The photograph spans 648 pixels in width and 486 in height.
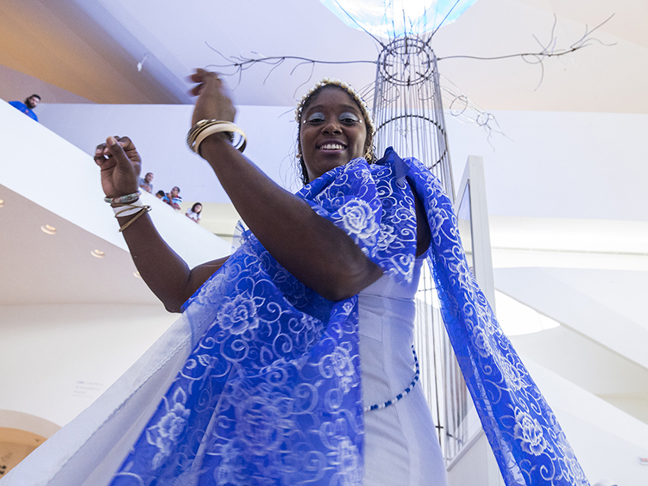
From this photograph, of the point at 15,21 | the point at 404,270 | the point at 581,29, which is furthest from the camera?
the point at 15,21

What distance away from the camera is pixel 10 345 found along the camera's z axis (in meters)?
6.89

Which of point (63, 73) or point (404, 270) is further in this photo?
point (63, 73)

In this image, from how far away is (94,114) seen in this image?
789 cm

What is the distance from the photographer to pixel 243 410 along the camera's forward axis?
1.85ft

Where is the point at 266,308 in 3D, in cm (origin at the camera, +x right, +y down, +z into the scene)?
(-6, 7, 63)

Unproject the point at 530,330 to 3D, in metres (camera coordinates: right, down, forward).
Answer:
(3.19, 1.35, 9.11)

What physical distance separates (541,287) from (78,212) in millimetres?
4752

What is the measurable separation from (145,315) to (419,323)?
577 cm

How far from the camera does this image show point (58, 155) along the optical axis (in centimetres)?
527

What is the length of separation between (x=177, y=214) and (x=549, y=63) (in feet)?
15.8

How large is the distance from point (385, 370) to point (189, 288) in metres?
0.39

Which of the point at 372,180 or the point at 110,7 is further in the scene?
the point at 110,7

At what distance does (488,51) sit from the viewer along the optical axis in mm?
6967

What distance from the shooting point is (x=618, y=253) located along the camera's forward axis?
736 centimetres

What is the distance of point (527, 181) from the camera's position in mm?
6519

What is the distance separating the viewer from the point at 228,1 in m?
6.73

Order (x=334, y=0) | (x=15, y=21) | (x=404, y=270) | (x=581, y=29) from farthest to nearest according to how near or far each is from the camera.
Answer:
(x=15, y=21), (x=581, y=29), (x=334, y=0), (x=404, y=270)

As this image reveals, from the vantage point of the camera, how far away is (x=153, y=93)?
28.2ft

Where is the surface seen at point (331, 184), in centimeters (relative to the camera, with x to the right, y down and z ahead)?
(1, -7, 74)

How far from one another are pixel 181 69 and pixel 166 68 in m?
0.20

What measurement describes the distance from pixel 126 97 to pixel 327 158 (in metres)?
8.62

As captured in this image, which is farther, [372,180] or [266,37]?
[266,37]
